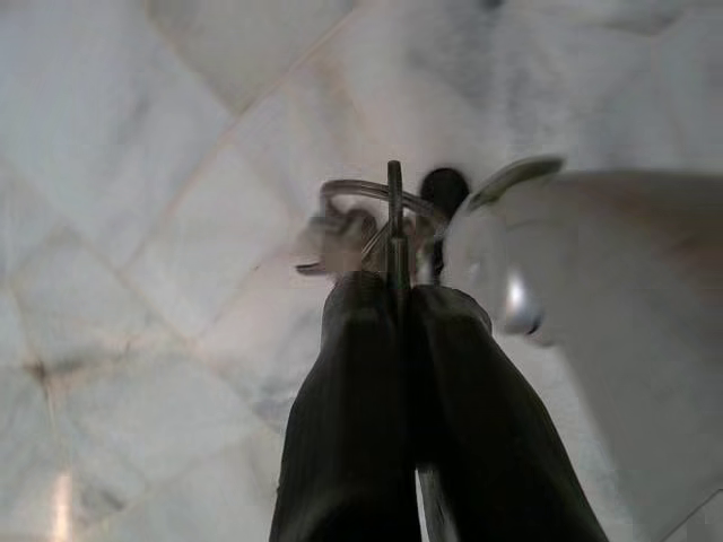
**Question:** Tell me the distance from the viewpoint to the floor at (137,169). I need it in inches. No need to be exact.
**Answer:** ~24 inches.

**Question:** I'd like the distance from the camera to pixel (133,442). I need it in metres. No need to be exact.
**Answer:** ~0.71 metres.

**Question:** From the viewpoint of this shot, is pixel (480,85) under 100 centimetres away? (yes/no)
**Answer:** Yes.

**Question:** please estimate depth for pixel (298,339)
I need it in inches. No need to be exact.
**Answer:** ~26 inches.

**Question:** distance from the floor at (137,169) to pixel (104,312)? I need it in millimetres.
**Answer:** ~216 millimetres.

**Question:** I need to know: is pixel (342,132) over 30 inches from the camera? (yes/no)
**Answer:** No.

